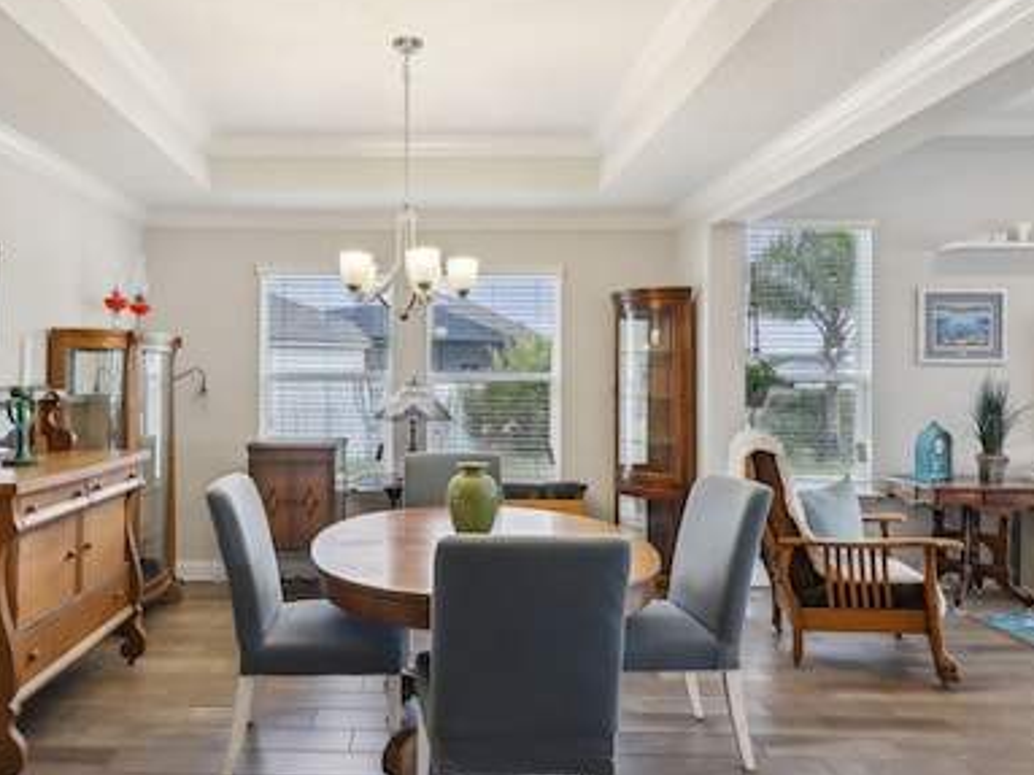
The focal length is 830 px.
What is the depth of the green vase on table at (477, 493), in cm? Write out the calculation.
Edges: (474, 460), (474, 534)
True span ≈ 25.0 cm
Span in pixels = 534 - 460 = 74 px
Depth = focal length × true span / span in pixels = 830 × 25.0 / 74 = 280.4 cm
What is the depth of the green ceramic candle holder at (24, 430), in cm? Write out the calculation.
Edges: (22, 386), (22, 465)
True span ≈ 31.0 cm
Span in pixels = 465 - 386 = 79 px
Depth = focal length × true span / span in pixels = 830 × 31.0 / 79 = 325.7 cm
